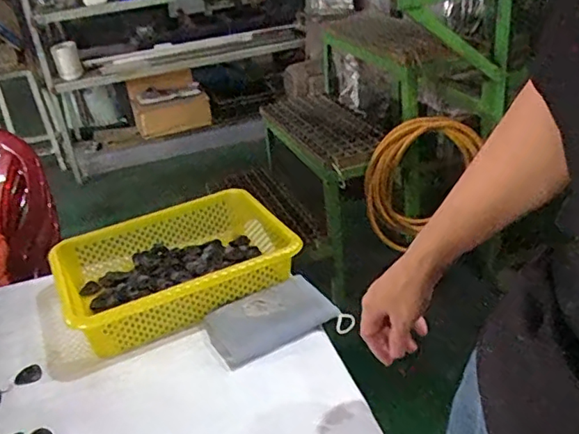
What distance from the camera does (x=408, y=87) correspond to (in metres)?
1.53

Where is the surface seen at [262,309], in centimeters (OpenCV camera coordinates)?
(-3.9, 13.3, 79.9)

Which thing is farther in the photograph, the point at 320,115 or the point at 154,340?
the point at 320,115

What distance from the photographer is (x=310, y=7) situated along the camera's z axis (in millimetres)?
2687

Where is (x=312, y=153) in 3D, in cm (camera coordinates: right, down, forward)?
(9.2, -25.4, 222.6)

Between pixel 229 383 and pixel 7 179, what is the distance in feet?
3.33

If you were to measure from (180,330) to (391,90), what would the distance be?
6.230 feet

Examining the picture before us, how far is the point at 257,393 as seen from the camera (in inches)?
27.43

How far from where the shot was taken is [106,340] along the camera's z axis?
0.75 m

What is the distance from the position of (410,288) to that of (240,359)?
30.7cm

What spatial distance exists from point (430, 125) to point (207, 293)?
942mm

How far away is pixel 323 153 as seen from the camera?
88.47 inches

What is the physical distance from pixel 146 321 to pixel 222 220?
30.2 centimetres

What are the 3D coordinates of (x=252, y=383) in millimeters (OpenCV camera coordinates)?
(-47, 213, 711)

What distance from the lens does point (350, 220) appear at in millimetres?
1605

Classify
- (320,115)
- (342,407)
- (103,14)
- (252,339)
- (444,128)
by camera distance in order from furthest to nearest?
(103,14), (320,115), (444,128), (252,339), (342,407)

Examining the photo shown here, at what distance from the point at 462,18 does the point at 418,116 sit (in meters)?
0.77

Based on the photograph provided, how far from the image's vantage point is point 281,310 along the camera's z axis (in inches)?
31.31

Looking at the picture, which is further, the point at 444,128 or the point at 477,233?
the point at 444,128

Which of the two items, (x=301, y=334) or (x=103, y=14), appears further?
(x=103, y=14)

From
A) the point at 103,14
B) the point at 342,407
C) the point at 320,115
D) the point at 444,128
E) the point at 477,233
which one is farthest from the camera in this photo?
the point at 103,14

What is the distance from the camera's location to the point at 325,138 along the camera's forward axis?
2.25 meters

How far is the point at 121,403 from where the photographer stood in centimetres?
70.7
